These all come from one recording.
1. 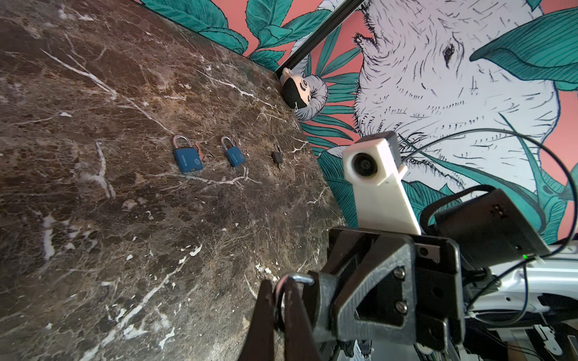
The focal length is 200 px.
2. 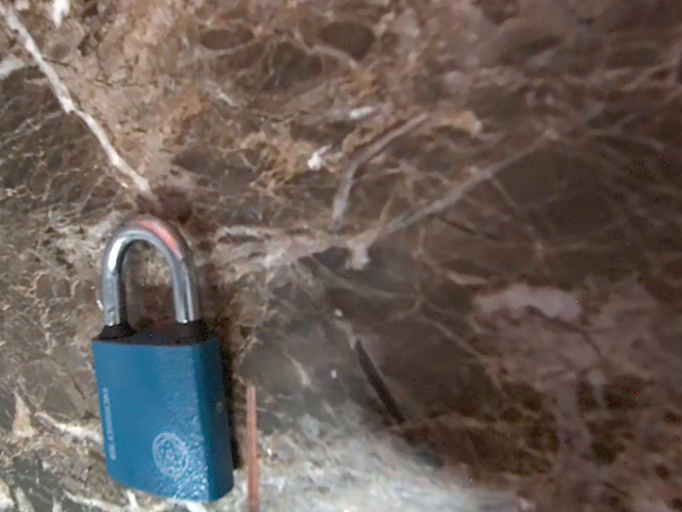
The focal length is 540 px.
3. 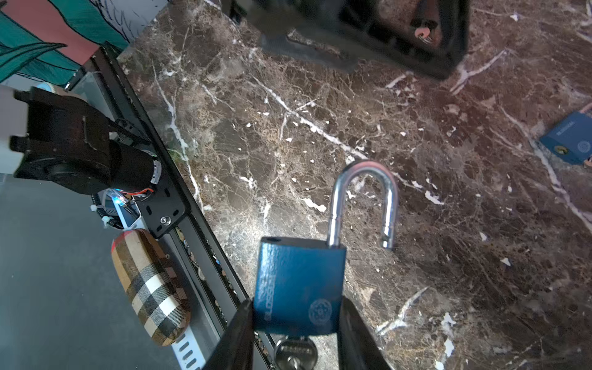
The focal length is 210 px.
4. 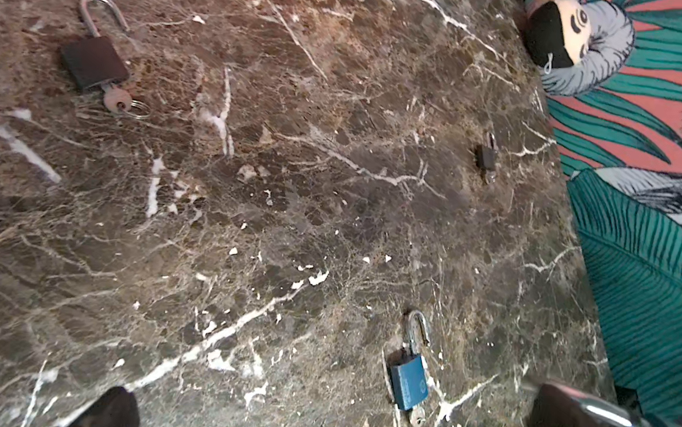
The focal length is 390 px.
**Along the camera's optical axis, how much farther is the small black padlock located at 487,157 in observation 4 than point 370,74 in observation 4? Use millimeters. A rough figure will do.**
99 mm

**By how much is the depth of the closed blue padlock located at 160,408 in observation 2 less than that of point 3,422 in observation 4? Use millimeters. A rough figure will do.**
83 mm

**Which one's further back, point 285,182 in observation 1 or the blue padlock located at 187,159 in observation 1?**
Point 285,182 in observation 1

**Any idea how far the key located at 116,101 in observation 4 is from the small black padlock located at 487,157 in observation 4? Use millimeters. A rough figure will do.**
437 mm

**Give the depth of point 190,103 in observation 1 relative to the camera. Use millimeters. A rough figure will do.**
399 mm

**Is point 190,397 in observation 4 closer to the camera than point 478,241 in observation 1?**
No

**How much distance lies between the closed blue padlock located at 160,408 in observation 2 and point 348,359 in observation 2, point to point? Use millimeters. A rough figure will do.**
45 mm

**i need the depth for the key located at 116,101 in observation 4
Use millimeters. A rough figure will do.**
253 mm

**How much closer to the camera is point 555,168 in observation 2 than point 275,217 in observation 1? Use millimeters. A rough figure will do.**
356 mm

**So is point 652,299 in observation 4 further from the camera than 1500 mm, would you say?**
No

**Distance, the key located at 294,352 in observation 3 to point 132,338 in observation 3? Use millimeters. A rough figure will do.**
354 mm

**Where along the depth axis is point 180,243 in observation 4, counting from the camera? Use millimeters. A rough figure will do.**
272 mm

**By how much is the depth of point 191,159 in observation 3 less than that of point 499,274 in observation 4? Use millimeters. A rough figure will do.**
184 mm

